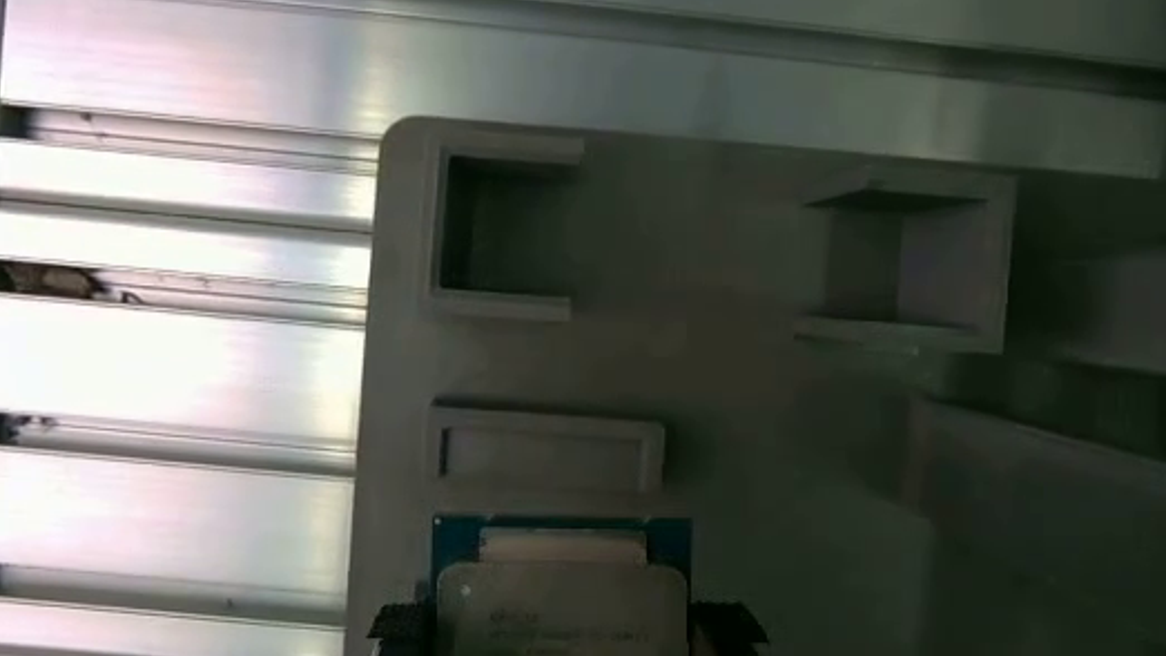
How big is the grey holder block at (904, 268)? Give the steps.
Actual size ≈ 3.9 cm
Edges: (899, 347), (911, 165)
Size in pixels = √((911 − 899)² + (347 − 165)²) = 182 px
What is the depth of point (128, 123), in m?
0.227
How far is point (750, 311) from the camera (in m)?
0.224
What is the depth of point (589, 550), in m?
0.151
